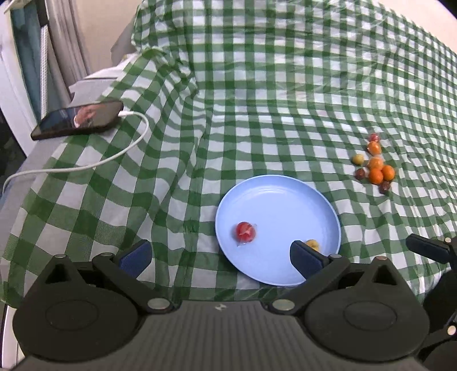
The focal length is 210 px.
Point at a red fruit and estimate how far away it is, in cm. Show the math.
Location: (245, 231)
Edges: (245, 221), (245, 242)
Apparent span = 242 - 221 = 21 px
Actual span ≈ 3.1 cm
Distance = focal length * actual span / apparent span = 210 * 3.1 / 21 = 31.0 cm
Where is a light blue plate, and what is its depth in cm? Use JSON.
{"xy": [286, 210], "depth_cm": 34.8}
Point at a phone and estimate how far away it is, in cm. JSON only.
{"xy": [96, 118], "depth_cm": 25.7}
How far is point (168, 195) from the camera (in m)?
0.319
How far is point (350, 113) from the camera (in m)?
0.551
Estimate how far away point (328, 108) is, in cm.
56.4
